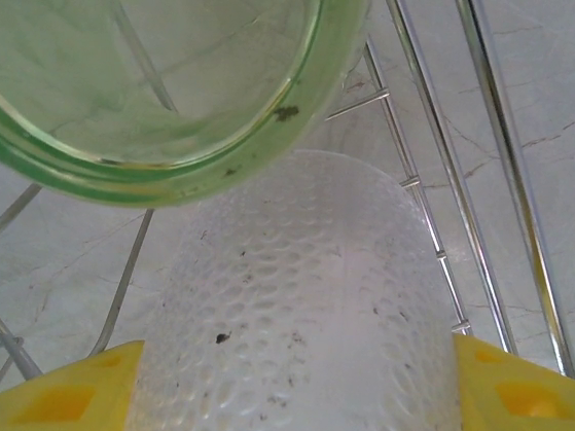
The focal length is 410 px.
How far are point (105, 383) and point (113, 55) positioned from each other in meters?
0.12

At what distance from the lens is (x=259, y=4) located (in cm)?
13.7

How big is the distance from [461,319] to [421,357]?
0.410 feet

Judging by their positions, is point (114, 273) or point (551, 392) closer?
point (551, 392)

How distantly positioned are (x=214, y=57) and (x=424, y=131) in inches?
3.18

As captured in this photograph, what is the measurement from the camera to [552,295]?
6.61 inches

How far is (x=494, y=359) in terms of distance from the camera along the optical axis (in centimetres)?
7.6

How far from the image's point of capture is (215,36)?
14.2 cm

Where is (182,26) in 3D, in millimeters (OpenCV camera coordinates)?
(-37, -67, 141)

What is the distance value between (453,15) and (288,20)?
0.06 m

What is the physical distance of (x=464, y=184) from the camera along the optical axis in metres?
0.15

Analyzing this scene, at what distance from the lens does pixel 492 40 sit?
135mm

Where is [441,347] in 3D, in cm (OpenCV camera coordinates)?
(2.7, 2.3, 7.0)

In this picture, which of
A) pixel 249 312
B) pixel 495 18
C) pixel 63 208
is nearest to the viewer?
pixel 249 312

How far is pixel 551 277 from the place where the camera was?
0.17 m

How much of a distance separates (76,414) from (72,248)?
0.13m

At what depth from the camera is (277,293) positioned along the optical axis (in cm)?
6.4

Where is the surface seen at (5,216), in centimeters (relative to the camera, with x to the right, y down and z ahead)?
(-12.3, 0.0, 17.5)

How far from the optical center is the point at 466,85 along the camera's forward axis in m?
0.14

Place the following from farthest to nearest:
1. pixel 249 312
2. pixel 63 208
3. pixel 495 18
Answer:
1. pixel 63 208
2. pixel 495 18
3. pixel 249 312

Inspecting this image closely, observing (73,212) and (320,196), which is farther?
(73,212)
